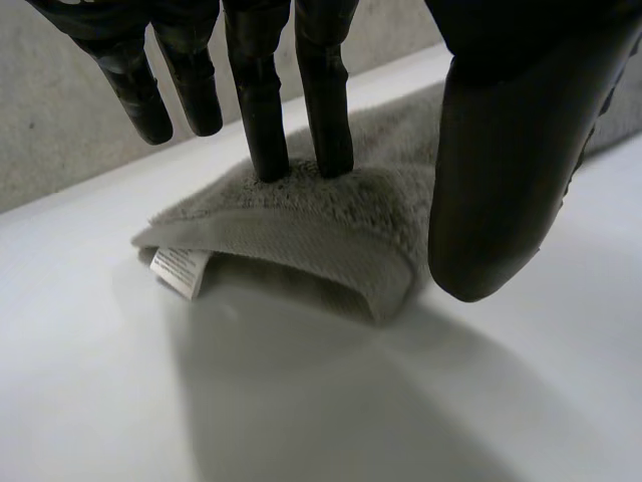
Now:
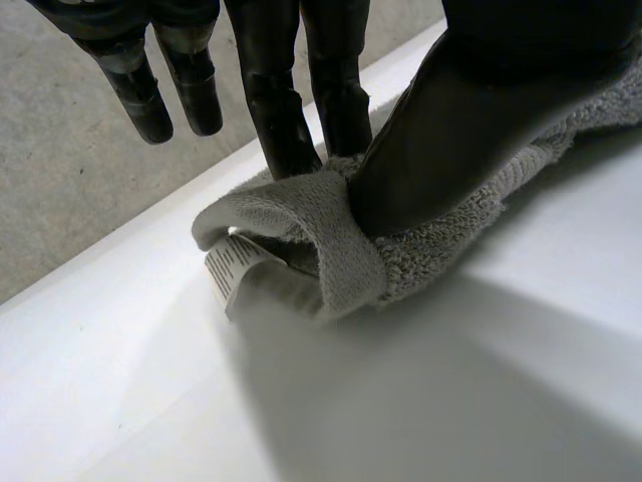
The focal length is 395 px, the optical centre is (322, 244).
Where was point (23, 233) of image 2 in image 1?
out of view
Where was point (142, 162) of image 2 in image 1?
[99, 129]
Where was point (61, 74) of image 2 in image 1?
[24, 23]
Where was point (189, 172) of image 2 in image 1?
[146, 148]
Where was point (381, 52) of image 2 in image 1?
[361, 69]
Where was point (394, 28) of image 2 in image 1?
[377, 48]
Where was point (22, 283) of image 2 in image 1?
out of view
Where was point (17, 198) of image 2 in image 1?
out of view
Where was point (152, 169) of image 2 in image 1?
[108, 138]
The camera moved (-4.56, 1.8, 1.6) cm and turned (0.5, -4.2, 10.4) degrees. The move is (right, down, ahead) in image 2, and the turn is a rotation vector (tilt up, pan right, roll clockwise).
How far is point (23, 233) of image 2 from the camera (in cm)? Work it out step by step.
Match in image 1: out of view, so can't triangulate
Depth by eye ~ 58.0 cm
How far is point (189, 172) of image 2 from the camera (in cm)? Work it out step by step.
Match in image 1: (146, 148)
Lens distortion: small
With the camera's turn undone = (146, 148) rotated by (-0.5, 4.2, -10.4) degrees = (166, 184)
Parallax in x = 166 - 189 = -23 px
Pixels from centre = 166 - 322 = -156 px
Depth = (focal length * move right - pixels from centre * move ahead) / parallax = (395 * (-4.56) - (-156) * 1.6) / (-23) = (-1801.2 - (-249.6)) / (-23) = -1551.6 / (-23) = 67.5 cm
